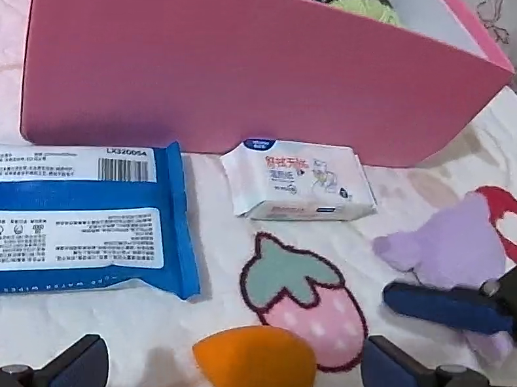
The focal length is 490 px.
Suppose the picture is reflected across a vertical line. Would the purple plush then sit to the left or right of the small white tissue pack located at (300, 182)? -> left
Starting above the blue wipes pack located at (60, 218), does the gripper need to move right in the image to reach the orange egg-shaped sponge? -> yes
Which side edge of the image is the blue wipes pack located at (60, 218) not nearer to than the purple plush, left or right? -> right
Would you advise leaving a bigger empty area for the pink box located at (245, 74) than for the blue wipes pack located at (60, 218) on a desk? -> yes
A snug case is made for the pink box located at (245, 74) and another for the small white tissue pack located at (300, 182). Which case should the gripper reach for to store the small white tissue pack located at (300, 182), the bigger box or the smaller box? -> the smaller box
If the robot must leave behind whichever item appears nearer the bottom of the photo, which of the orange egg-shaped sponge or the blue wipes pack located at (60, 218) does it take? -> the blue wipes pack
